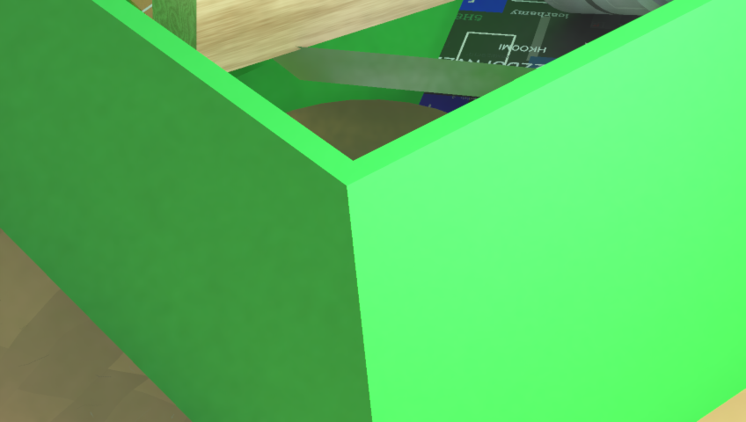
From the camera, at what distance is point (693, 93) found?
58.6 cm

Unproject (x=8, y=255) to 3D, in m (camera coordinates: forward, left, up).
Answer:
(0.841, 0.197, -0.024)

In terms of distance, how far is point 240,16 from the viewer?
0.705 metres

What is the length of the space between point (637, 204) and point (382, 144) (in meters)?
0.261

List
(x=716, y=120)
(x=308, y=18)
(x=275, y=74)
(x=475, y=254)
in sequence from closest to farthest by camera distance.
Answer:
(x=475, y=254) < (x=716, y=120) < (x=308, y=18) < (x=275, y=74)

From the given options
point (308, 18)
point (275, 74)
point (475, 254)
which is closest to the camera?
point (475, 254)

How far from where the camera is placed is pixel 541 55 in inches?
36.51

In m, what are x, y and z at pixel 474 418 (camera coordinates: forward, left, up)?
(0.594, -0.039, -0.079)

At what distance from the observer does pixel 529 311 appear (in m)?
0.585

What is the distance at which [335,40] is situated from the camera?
0.989 m

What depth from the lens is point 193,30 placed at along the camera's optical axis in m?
0.700

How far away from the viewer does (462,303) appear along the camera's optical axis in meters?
0.557

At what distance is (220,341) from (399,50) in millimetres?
367

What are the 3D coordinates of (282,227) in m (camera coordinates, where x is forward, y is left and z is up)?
(0.547, 0.032, -0.006)

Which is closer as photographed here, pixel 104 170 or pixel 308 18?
pixel 104 170

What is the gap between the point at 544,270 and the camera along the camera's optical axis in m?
0.579

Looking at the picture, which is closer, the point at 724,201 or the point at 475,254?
the point at 475,254

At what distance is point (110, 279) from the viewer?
0.737 meters

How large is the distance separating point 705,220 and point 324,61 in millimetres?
218

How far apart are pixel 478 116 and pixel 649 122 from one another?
0.090 meters

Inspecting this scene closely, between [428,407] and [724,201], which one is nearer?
[428,407]

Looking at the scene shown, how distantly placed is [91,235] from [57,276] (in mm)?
86

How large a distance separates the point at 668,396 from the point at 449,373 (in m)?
0.147
